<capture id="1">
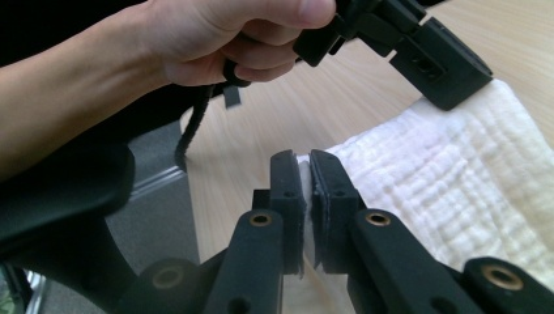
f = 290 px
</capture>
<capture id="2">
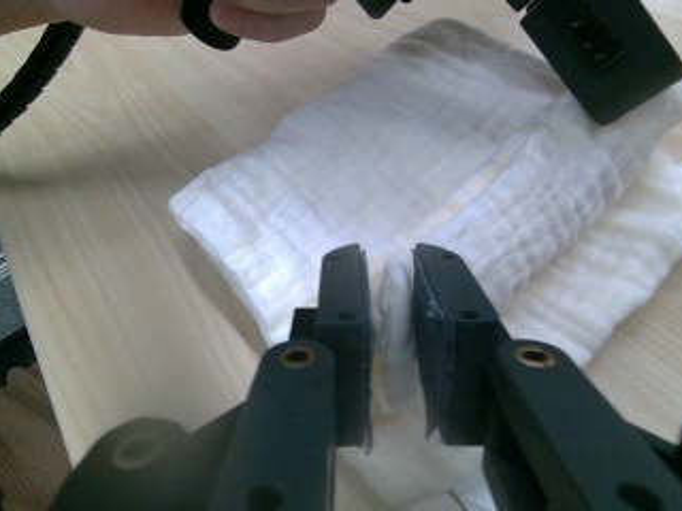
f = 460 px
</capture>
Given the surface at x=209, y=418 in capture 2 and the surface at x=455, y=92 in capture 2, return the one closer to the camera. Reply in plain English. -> The surface at x=209, y=418 in capture 2 is closer.
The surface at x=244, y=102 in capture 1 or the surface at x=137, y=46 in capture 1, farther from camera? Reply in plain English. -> My answer is the surface at x=244, y=102 in capture 1.
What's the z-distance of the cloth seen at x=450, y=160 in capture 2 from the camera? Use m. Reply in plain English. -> The depth is 0.15 m.
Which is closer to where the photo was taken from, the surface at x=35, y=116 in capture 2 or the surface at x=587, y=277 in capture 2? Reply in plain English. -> The surface at x=587, y=277 in capture 2.
